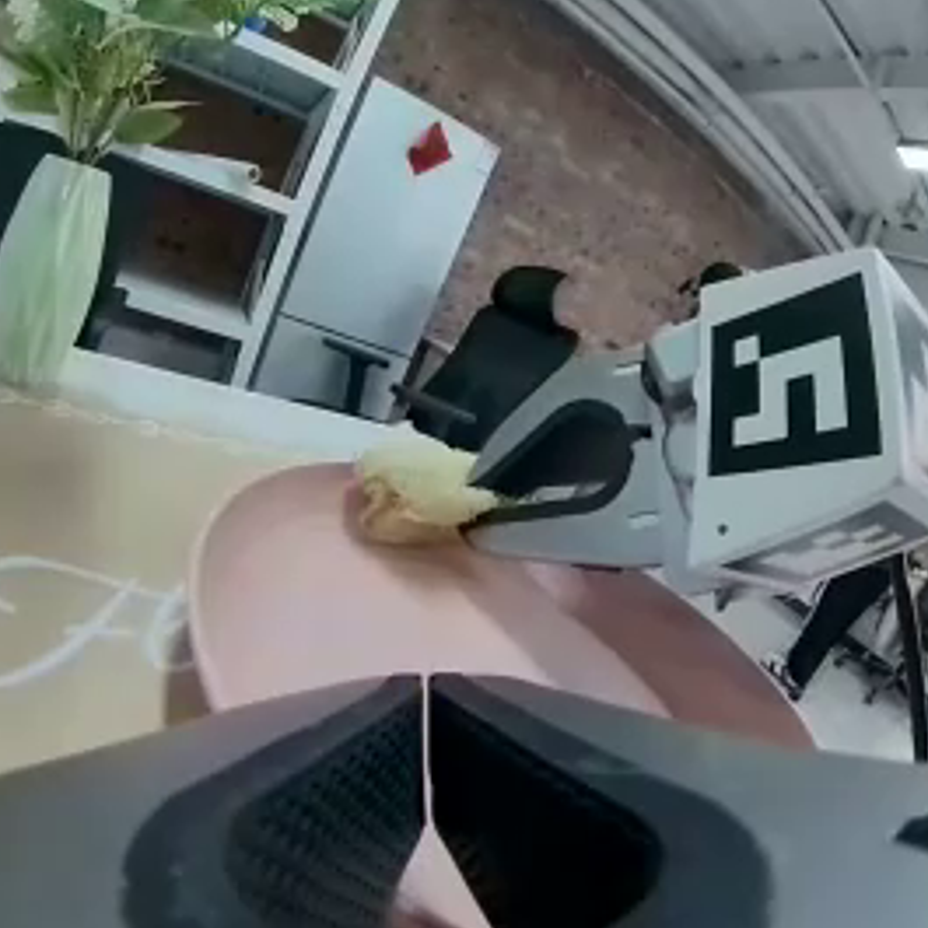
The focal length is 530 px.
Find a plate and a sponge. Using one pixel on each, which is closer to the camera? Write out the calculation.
Plate: pixel (313, 597), depth ≈ 19.4 cm
Sponge: pixel (411, 485), depth ≈ 24.7 cm
Depths: 19.4 < 24.7
Closer: plate
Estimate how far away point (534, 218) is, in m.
2.60
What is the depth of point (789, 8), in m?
1.82
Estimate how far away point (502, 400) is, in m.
1.52
